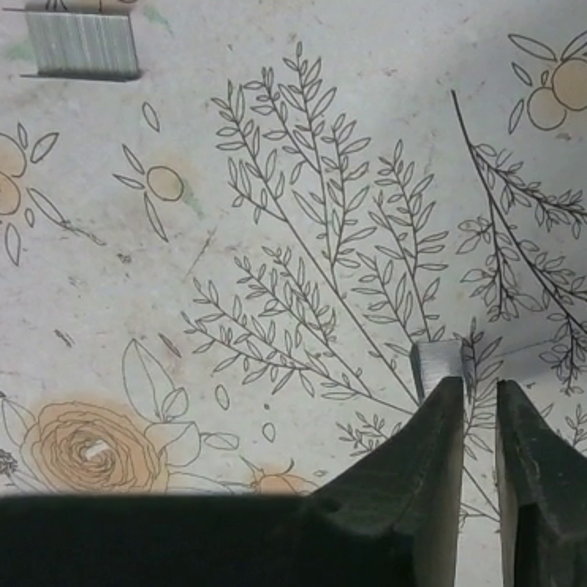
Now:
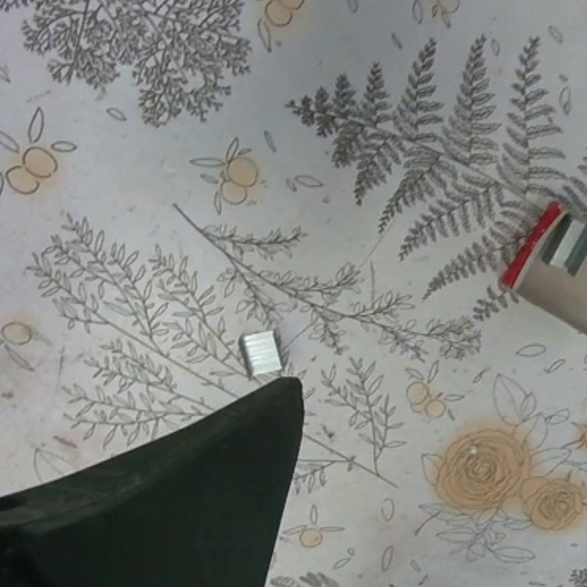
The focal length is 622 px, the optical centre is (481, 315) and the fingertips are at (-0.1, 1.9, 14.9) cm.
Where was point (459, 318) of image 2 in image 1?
out of view
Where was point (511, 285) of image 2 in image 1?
out of view
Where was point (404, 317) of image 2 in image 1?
out of view
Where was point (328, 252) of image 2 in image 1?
out of view
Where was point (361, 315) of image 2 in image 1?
out of view
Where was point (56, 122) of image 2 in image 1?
out of view
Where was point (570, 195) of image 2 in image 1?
out of view
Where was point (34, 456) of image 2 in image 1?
[127, 345]
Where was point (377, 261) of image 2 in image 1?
out of view
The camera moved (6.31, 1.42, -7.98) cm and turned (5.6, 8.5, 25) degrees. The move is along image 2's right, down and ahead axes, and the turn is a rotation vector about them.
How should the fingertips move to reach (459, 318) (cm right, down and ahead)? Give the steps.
In image 1: out of view, so can't triangulate
Depth by eye ~ 24.5 cm
Right of the camera = (x - centre x) * depth / focal length = (459 - 481) * 24.5 / 622 = -0.9 cm
Down from the camera = (y - centre y) * depth / focal length = (318 - 315) * 24.5 / 622 = 0.1 cm
From the fingertips = (right, down, depth) - fingertips = (-0.9, 0.1, 24.5) - (-0.1, 1.9, 14.9) = (-0.8, -1.8, 9.6) cm
Is that point where the fingertips would close? no
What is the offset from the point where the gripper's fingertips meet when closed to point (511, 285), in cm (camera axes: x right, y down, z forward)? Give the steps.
In image 1: out of view, so can't triangulate
Depth by eye ~ 23.6 cm
Right of the camera = (x - centre x) * depth / focal length = (511 - 481) * 23.6 / 622 = 1.1 cm
Down from the camera = (y - centre y) * depth / focal length = (285 - 315) * 23.6 / 622 = -1.1 cm
From the fingertips = (right, down, depth) - fingertips = (1.1, -1.1, 23.6) - (-0.1, 1.9, 14.9) = (1.2, -3.0, 8.7) cm
Is that point where the fingertips would close? no
